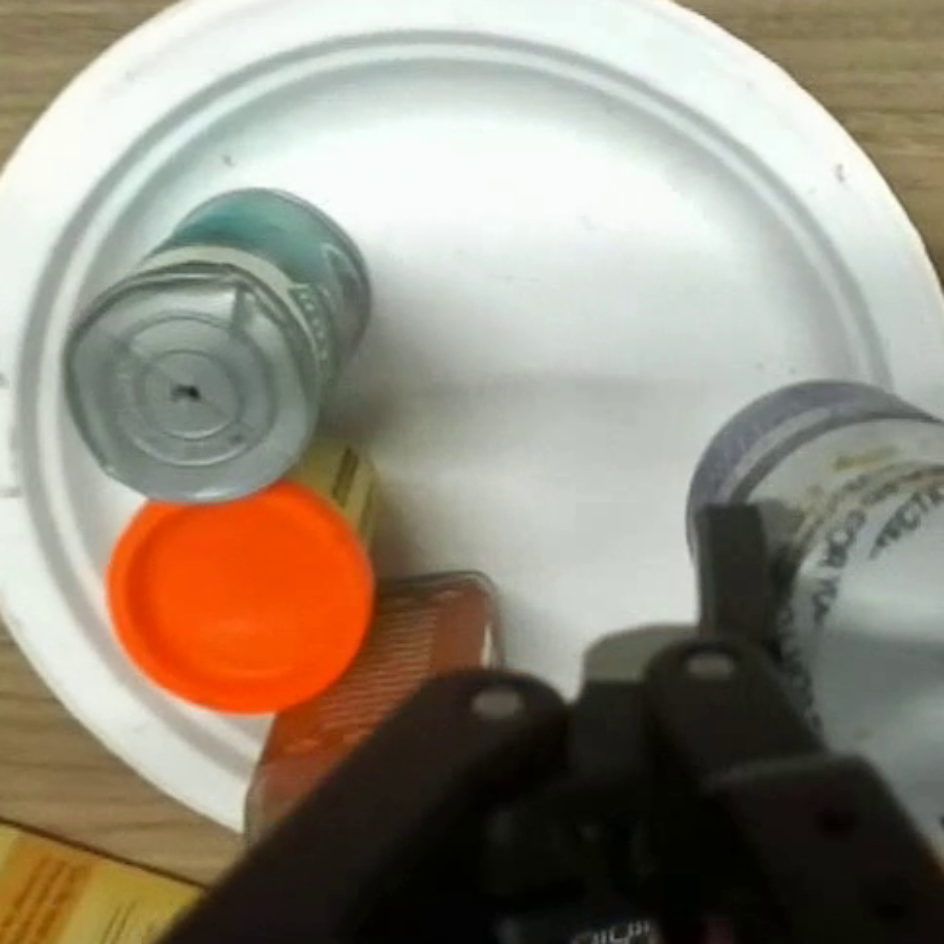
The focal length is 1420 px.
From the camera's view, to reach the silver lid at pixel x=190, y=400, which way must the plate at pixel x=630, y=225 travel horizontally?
left
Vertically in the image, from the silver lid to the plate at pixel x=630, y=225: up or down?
up
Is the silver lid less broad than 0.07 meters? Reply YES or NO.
YES
